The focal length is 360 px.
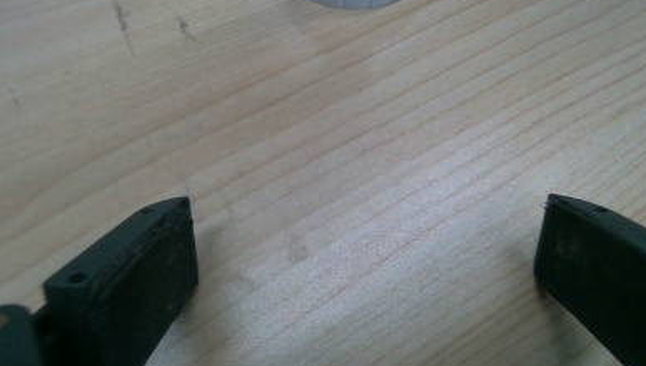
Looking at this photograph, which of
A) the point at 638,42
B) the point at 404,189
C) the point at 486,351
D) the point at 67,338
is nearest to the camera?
the point at 67,338

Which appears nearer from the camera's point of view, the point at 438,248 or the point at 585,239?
the point at 585,239

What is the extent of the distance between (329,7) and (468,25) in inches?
2.10

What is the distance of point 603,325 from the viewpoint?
6.8 centimetres

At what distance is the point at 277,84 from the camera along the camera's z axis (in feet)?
0.41

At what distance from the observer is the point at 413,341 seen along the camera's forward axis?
89 mm

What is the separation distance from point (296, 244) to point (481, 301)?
51mm

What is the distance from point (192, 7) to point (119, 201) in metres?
0.09

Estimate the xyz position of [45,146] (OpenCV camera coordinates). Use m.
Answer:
(-0.090, -0.012, 0.118)

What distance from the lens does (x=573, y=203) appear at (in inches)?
2.99

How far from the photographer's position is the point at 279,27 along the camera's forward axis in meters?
0.14

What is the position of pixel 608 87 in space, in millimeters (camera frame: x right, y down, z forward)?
(97, -32, 121)

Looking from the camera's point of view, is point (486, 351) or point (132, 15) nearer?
point (486, 351)

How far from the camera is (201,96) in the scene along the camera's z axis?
0.411 feet

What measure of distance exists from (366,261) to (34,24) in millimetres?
158

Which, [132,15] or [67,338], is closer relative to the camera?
[67,338]

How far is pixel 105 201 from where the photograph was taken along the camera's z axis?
108 millimetres

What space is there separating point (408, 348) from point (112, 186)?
9.7 cm

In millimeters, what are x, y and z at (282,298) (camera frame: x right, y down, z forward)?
(-10, 30, 94)

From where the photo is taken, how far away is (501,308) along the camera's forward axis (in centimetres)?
9.1

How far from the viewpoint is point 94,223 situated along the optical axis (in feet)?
0.34

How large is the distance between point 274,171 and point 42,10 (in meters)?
0.12

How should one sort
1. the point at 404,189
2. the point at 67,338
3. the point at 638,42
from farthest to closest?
the point at 638,42 → the point at 404,189 → the point at 67,338
